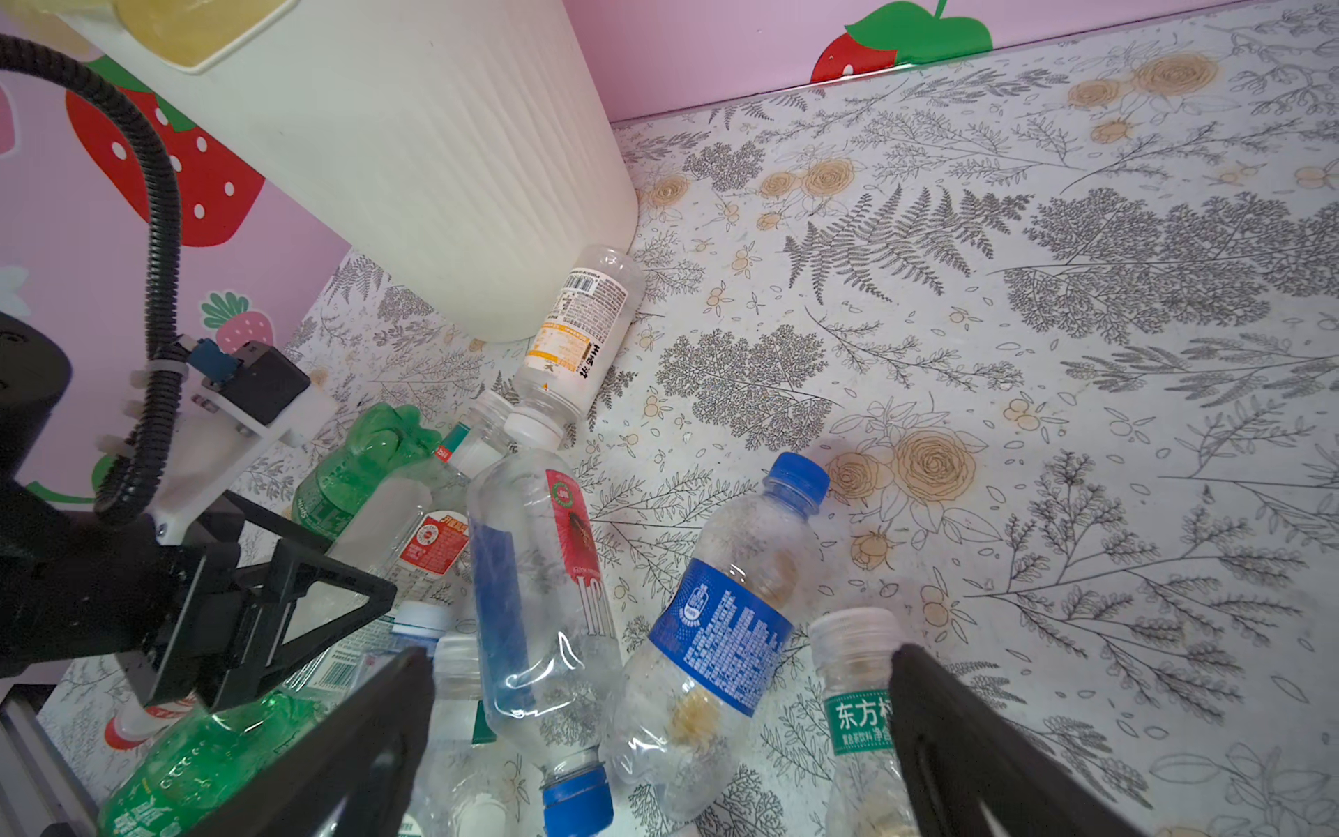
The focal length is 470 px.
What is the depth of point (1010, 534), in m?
0.229
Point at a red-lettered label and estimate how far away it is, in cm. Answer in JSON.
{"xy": [439, 542], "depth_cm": 31.7}
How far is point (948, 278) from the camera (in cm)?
30.1
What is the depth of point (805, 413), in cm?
29.7
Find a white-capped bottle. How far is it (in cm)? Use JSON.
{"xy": [858, 637], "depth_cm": 20.3}
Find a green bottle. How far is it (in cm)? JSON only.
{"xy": [388, 440], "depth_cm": 34.7}
